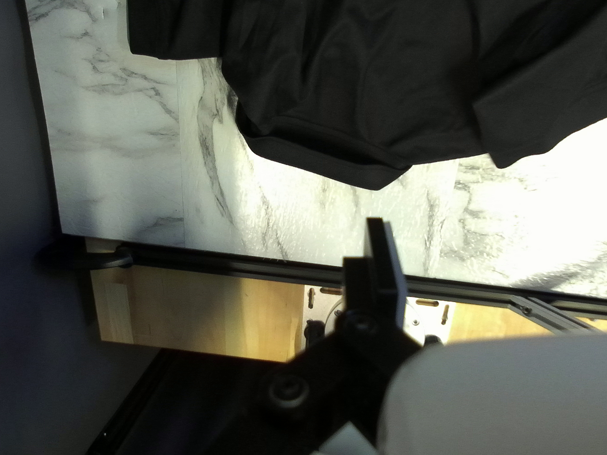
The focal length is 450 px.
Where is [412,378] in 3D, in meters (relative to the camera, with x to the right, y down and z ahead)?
(0.017, 0.024, 0.071)

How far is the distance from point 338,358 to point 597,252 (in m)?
0.512

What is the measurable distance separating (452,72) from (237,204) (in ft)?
0.896

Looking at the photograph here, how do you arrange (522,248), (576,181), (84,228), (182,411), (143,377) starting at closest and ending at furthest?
(576,181)
(522,248)
(84,228)
(182,411)
(143,377)

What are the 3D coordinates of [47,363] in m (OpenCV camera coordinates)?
(-0.335, 0.178, 0.610)

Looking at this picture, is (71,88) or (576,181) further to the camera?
(71,88)

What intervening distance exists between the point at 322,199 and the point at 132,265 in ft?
0.880

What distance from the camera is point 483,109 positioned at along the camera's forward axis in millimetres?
436

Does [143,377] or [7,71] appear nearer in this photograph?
[7,71]

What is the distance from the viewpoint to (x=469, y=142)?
462 mm

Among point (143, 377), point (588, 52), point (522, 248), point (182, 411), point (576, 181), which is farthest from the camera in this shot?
point (143, 377)

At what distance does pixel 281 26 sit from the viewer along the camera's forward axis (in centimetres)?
42.2

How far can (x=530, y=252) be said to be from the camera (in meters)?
0.508

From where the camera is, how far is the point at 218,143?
0.515 meters

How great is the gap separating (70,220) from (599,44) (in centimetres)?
60.2

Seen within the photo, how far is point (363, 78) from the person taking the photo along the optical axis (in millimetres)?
449

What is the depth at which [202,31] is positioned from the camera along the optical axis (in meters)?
0.464

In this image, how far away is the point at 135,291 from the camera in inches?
24.38

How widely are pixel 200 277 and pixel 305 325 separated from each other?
149 mm

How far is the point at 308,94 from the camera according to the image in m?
0.460

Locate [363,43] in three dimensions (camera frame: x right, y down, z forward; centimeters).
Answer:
(5.8, -17.5, 43.6)

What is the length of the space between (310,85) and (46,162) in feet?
1.091

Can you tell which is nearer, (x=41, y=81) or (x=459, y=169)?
(x=459, y=169)
